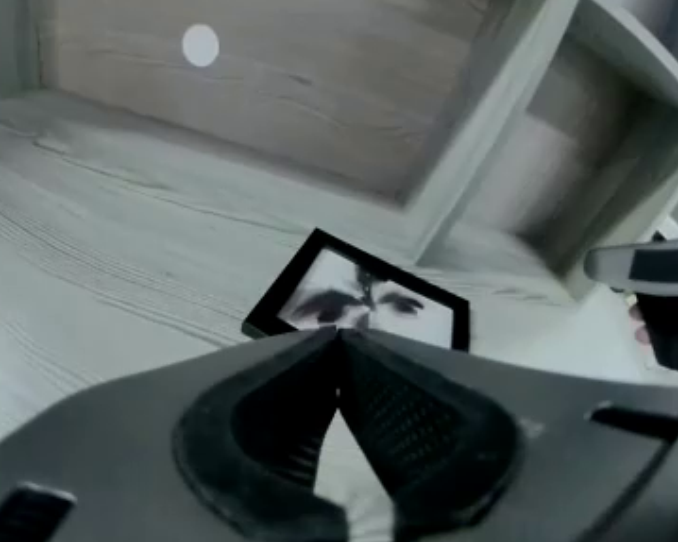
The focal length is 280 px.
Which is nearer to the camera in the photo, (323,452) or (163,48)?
(323,452)

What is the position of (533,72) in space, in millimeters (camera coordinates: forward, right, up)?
(141, 137, 126)

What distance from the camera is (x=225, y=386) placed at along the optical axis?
7.2cm

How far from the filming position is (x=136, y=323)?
0.160m

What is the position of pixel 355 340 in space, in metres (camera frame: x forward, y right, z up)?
(0.110, 0.006, -0.026)

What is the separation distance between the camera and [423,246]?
10.62 inches

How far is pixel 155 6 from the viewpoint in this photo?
0.199 metres

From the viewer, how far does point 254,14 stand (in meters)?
0.212

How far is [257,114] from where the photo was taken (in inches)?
11.76

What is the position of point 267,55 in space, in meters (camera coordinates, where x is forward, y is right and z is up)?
(0.247, -0.081, 0.231)

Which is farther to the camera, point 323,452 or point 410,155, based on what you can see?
point 410,155

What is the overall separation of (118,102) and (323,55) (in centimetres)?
30.2

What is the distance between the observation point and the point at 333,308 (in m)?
0.206

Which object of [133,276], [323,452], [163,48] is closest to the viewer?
[323,452]

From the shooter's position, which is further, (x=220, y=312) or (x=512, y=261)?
(x=512, y=261)

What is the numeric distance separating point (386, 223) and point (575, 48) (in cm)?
30.9

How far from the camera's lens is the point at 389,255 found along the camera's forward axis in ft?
0.913

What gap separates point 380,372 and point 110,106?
46.3 centimetres

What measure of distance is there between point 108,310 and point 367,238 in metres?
0.224

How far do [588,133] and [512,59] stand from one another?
230mm

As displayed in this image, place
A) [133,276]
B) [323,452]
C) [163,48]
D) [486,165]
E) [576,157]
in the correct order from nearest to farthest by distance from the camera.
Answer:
1. [323,452]
2. [133,276]
3. [486,165]
4. [163,48]
5. [576,157]

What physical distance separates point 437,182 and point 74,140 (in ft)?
1.328

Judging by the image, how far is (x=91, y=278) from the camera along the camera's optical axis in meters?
0.162
